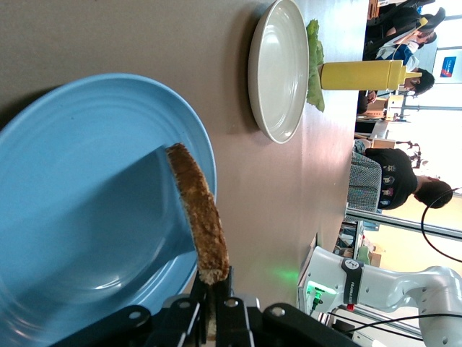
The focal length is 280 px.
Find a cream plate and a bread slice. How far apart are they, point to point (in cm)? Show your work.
Cream plate: pixel (278, 59), depth ~ 42.6 cm
Bread slice: pixel (198, 200), depth ~ 14.6 cm
Gap across the image ~ 21.0 cm
Depth gap = 42.6 - 14.6 = 28.0 cm
Distance = sqrt(gap across the image**2 + depth gap**2) = sqrt(21.0**2 + 28.0**2) = 35.0 cm
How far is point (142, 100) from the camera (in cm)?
20.9
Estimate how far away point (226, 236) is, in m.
0.378
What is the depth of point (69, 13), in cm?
16.9
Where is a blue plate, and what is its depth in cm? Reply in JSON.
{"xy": [97, 241], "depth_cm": 19.9}
